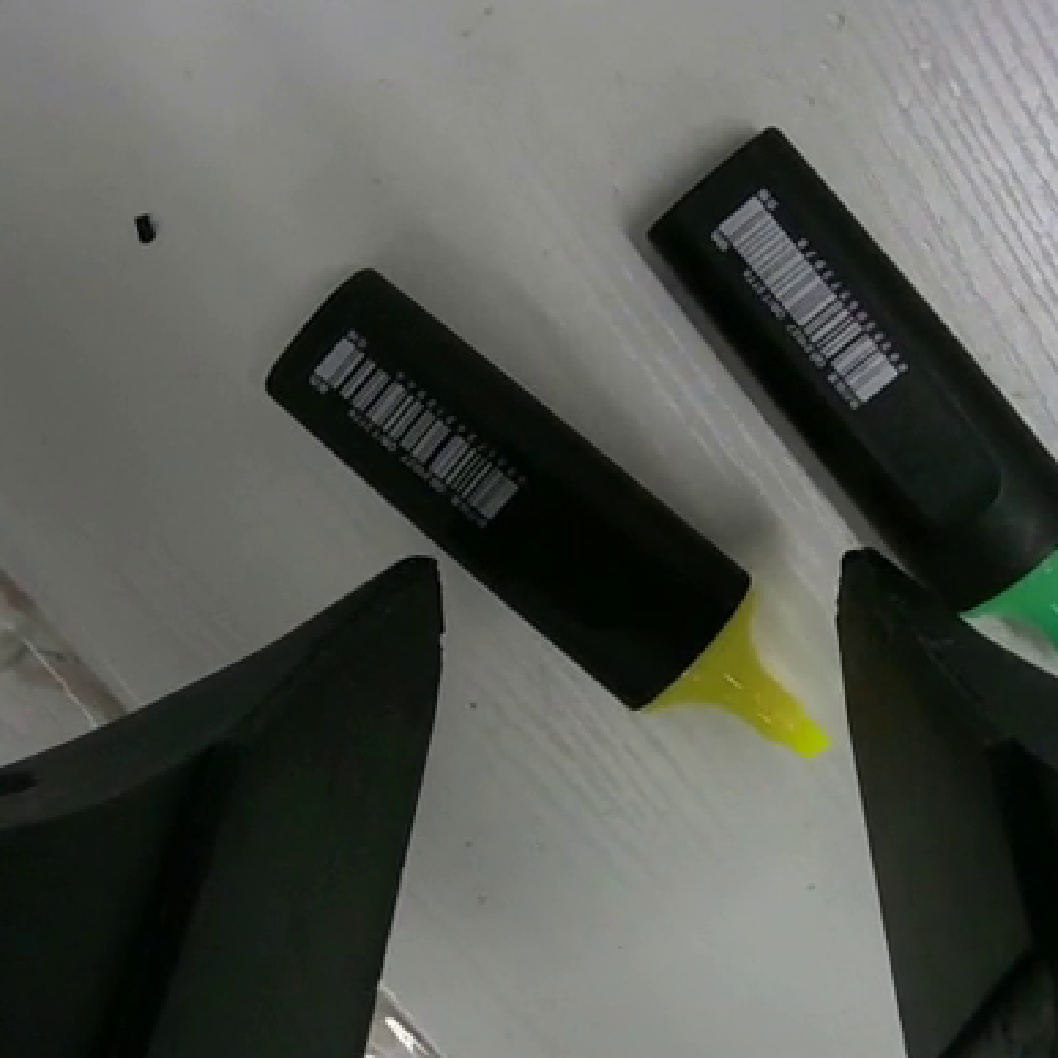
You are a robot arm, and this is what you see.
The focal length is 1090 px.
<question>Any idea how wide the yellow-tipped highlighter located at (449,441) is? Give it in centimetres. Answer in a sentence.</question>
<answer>From the image, the width of the yellow-tipped highlighter located at (449,441) is estimated at 2.5 centimetres.</answer>
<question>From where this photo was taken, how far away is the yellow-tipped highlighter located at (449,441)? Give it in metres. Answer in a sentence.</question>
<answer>Measured from the camera, the yellow-tipped highlighter located at (449,441) is 0.152 metres away.</answer>
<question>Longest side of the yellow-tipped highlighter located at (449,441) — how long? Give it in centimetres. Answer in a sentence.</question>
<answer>In real life, the yellow-tipped highlighter located at (449,441) is about 10.0 centimetres long.</answer>
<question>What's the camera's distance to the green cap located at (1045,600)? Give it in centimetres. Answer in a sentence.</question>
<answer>The z-distance from the camera to the green cap located at (1045,600) is 16.0 centimetres.</answer>
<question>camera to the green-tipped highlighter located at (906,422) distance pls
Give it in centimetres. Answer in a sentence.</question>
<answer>The camera is separated from the green-tipped highlighter located at (906,422) by 15.3 centimetres.</answer>
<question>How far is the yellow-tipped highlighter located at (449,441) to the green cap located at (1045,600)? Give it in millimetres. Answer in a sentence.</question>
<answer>Between the yellow-tipped highlighter located at (449,441) and the green cap located at (1045,600), the distance is 90 millimetres.</answer>
